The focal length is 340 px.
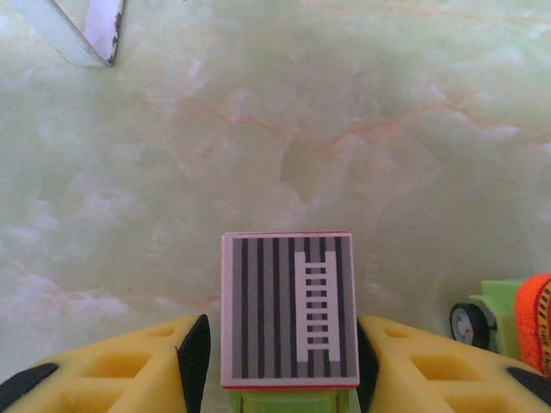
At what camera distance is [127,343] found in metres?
0.072

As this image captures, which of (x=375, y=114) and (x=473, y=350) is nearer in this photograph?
(x=473, y=350)

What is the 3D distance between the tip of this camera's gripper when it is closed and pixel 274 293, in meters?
0.032

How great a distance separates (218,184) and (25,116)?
0.072 metres

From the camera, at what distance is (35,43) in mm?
120

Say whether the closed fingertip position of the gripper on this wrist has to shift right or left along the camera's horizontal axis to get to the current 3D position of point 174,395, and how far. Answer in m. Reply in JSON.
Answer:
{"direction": "left", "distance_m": 0.023}

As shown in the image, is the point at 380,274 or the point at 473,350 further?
the point at 380,274

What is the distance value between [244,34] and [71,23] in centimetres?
5.3

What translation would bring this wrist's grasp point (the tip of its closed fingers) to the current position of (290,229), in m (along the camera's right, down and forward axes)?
(0.004, -0.023, 0.008)

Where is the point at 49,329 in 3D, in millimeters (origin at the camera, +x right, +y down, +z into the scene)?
(-68, 37, 100)

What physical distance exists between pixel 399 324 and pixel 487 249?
41 millimetres

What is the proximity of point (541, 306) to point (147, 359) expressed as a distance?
8.1 centimetres

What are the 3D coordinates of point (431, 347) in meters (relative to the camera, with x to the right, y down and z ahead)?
(0.033, 0.030, 0.071)

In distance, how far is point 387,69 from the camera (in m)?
0.113

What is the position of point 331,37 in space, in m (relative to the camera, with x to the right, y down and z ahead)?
(0.019, -0.058, 0.116)

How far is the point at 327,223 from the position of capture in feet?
0.340

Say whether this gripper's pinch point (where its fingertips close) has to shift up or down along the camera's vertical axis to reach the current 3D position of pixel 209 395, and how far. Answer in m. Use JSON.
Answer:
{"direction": "down", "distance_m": 0.024}

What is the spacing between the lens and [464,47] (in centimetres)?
11.3

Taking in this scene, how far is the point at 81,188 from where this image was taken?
0.357 feet

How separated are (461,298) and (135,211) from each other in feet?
0.335

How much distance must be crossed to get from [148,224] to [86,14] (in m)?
0.082

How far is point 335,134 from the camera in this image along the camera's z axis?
10.9 cm

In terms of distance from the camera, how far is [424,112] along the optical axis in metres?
0.110

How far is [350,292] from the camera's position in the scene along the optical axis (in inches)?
2.61

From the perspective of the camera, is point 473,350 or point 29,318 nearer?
point 473,350
